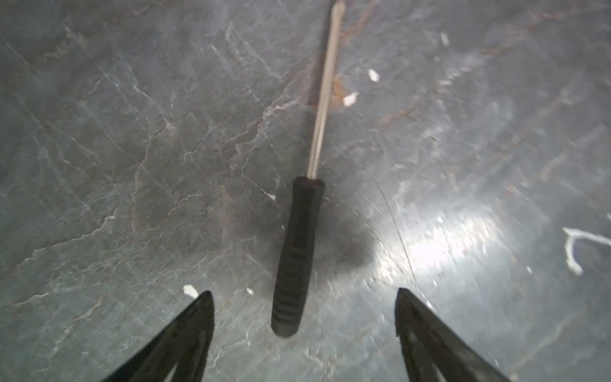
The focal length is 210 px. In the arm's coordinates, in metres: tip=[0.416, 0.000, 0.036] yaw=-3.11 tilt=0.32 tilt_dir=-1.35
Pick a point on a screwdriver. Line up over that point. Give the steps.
Screwdriver: at (291, 277)
Where the gripper would land: (304, 292)
Offset right in the picture ≈ -0.007 m
Offset up in the picture ≈ 0.007 m
Picture right, in the arm's axes = (cos(yaw), sin(yaw)) = (cos(-3.11), sin(-3.11)) = (-1.000, -0.032)
Picture up, in the arm's axes = (-sin(yaw), cos(yaw)) = (0.032, -1.000)
Move = offset right × picture right + offset up × picture up = -0.007 × (-1.000, -0.032) + 0.007 × (0.032, -1.000) = (0.007, -0.007) m
New position = tip + move = (0.416, 0.000) + (0.007, -0.007) = (0.423, -0.007) m
Length of the move = √(0.007² + (-0.007)²) = 0.010 m
Already lined up (within 0.02 m)? 0.010 < 0.02, so yes
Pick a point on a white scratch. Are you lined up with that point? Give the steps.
White scratch: at (189, 291)
Where the gripper would land: (304, 292)
Offset right in the picture ≈ -0.065 m
Offset up in the picture ≈ -0.010 m
Picture right, in the arm's axes = (cos(yaw), sin(yaw)) = (cos(-3.11), sin(-3.11)) = (-1.000, -0.032)
Picture up, in the arm's axes = (-sin(yaw), cos(yaw)) = (0.032, -1.000)
Move = offset right × picture right + offset up × picture up = -0.065 × (-1.000, -0.032) + (-0.010) × (0.032, -1.000) = (0.065, 0.012) m
New position = tip + move = (0.416, 0.000) + (0.065, 0.012) = (0.481, 0.012) m
Length of the move = √(0.065² + 0.012²) = 0.066 m
Lined up (within 0.02 m)? 0.066 ≥ 0.02, so no
